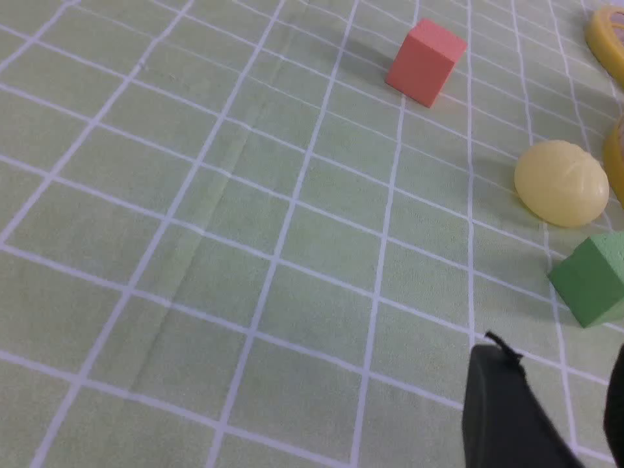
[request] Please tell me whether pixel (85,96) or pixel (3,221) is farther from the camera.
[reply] Pixel (85,96).
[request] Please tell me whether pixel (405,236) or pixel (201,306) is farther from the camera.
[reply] Pixel (405,236).
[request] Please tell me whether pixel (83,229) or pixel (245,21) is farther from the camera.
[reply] Pixel (245,21).
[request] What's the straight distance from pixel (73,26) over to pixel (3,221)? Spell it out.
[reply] One hundred thirty-five millimetres.
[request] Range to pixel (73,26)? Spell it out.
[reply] Three hundred nine millimetres.
